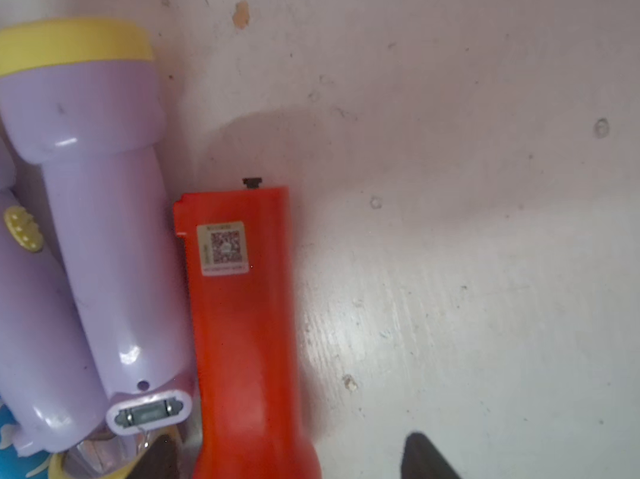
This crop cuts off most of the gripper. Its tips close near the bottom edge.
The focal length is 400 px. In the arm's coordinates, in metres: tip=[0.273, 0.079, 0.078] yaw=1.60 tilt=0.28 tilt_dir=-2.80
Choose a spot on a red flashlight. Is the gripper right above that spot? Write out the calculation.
Red flashlight: at (242, 343)
Where the gripper would land: (309, 332)
Gap right in the picture ≈ -0.019 m
Gap up in the picture ≈ 0.011 m (measured in the arm's xy plane; from this camera angle, the point appears below the landing spot)
Picture right, in the arm's axes = (cos(yaw), sin(yaw)) = (cos(1.60), sin(1.60)) = (-0.029, 1.000)
Picture up, in the arm's axes = (-sin(yaw), cos(yaw)) = (-1.000, -0.029)
Move = gap right · picture right + gap up · picture up = -0.019 · (-0.029, 1.000) + 0.011 · (-1.000, -0.029) = (-0.010, -0.019) m
Target = tip + move = (0.273, 0.079) + (-0.010, -0.019) = (0.263, 0.060) m
Length of the move = √((-0.010)² + (-0.019)²) = 0.021 m
Lined up (within 0.02 m)? 0.021 ≥ 0.02, so no
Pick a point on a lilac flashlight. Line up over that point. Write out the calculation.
Lilac flashlight: at (106, 244)
Where the gripper would land: (309, 332)
Gap right in the picture ≈ -0.060 m
Gap up in the picture ≈ 0.041 m
Picture right, in the arm's axes = (cos(yaw), sin(yaw)) = (cos(1.60), sin(1.60)) = (-0.029, 1.000)
Picture up, in the arm's axes = (-sin(yaw), cos(yaw)) = (-1.000, -0.029)
Move = gap right · picture right + gap up · picture up = -0.060 · (-0.029, 1.000) + 0.041 · (-1.000, -0.029) = (-0.039, -0.061) m
Target = tip + move = (0.273, 0.079) + (-0.039, -0.061) = (0.234, 0.018) m
Length of the move = √((-0.039)² + (-0.061)²) = 0.072 m
Lined up to begin with (within 0.02 m)? 0.072 ≥ 0.02, so no
